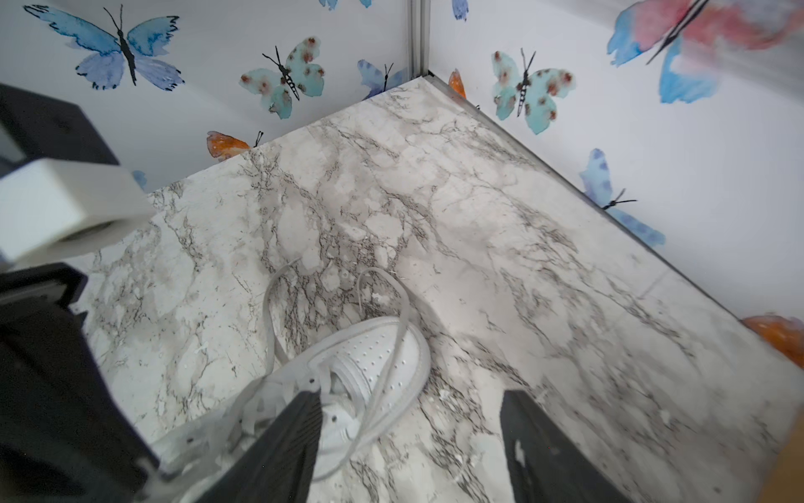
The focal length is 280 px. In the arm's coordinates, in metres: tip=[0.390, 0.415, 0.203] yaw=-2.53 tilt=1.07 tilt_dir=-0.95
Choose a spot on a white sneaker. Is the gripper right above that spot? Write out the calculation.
White sneaker: pixel (372, 357)
Where the gripper would land: (409, 439)
Offset right in the image ≈ -0.031 m
Offset up in the image ≈ 0.053 m
Image right, in the arm's axes = (cos(yaw), sin(yaw)) = (cos(-2.53), sin(-2.53)) = (-0.819, -0.574)
Image up, in the arm's axes = (-sin(yaw), cos(yaw)) = (0.574, -0.819)
Move = offset right · image right + offset up · image up = -0.031 · (-0.819, -0.574) + 0.053 · (0.574, -0.819) = (0.056, -0.026) m
Goal = tip + move = (0.390, 0.415) + (0.056, -0.026) = (0.446, 0.389) m
Distance to move = √(0.056² + (-0.026)²) = 0.062 m
Lined up (within 0.02 m)? 0.062 ≥ 0.02, so no
